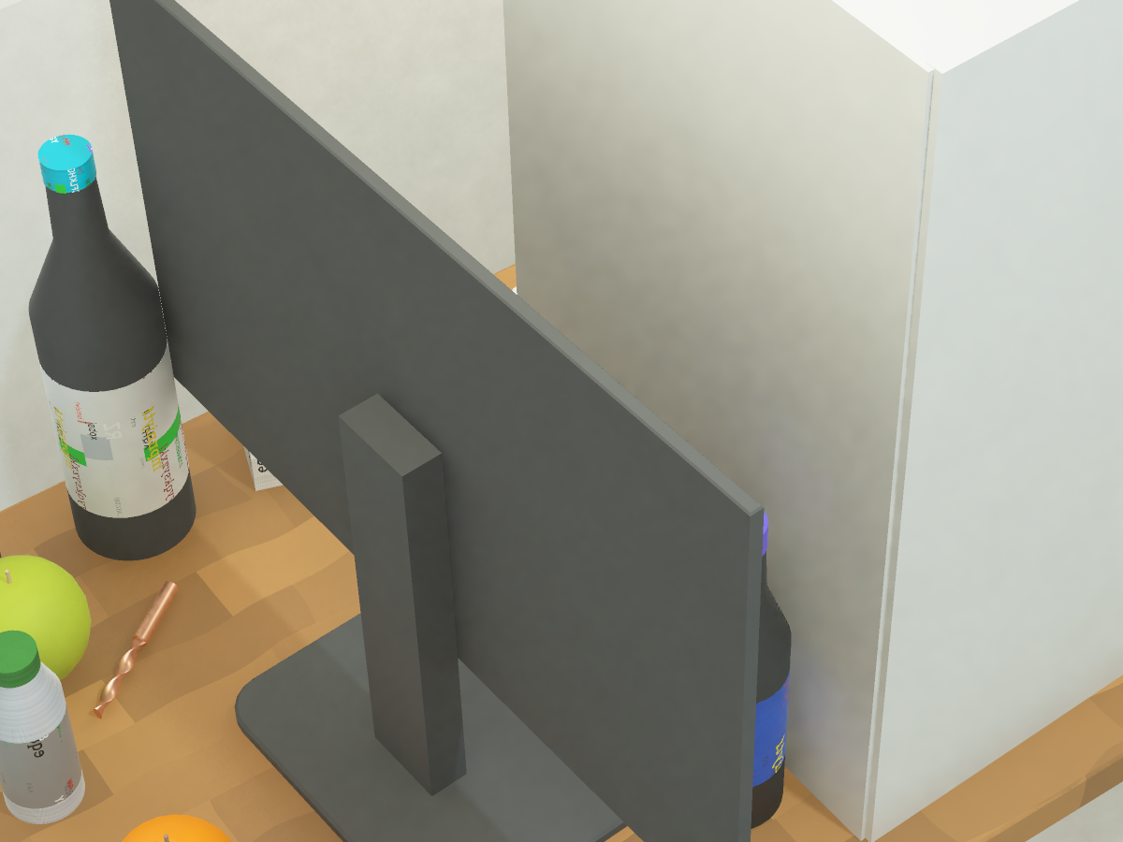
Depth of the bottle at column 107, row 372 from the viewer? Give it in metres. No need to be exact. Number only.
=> 1.7
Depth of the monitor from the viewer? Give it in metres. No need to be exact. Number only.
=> 1.5
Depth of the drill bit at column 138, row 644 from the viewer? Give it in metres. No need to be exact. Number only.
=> 1.7
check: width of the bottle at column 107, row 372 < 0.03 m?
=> no
